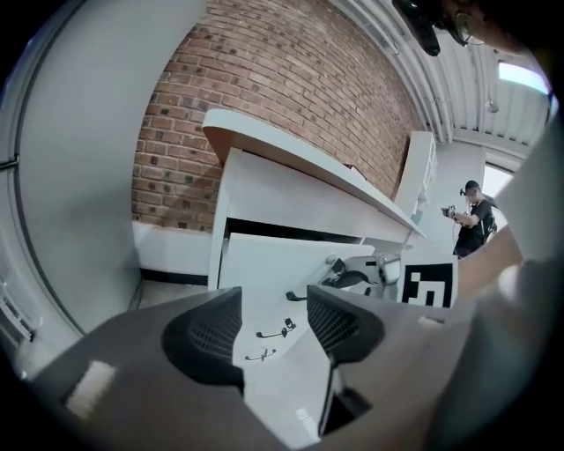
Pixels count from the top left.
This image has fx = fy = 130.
Please report the distance between the lens and the point at (295, 158).
A) 104 millimeters
B) 171 millimeters
=> A) 104 millimeters
Of the point at (178, 191) and the point at (323, 222), which has the smaller depth?
A) the point at (178, 191)
B) the point at (323, 222)
=> B) the point at (323, 222)
distance camera the point at (169, 211)
A) 1618 millimeters
B) 953 millimeters
C) 561 millimeters
=> C) 561 millimeters
Give the depth of the point at (289, 146) relative to the camera.
A) 165 millimeters
B) 48 millimeters
C) 89 millimeters
=> C) 89 millimeters
i need the depth for the point at (196, 145)
A) 504 millimeters
B) 855 millimeters
=> A) 504 millimeters
How far off is the point at (218, 163) from whoever took this picture?
A) 60 millimeters
B) 128 millimeters
C) 271 millimeters
D) 574 millimeters
=> D) 574 millimeters
